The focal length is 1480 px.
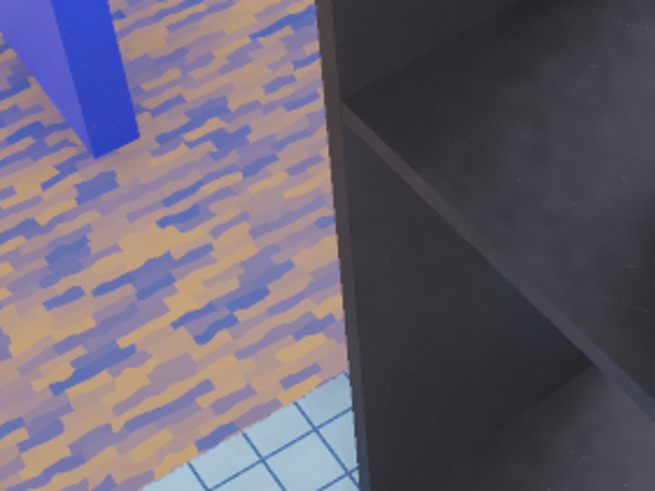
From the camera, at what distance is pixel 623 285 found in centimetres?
43.5

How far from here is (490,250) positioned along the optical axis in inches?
17.71

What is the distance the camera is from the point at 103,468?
149.5 centimetres

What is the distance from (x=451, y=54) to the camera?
0.499m

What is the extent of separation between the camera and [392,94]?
0.489m
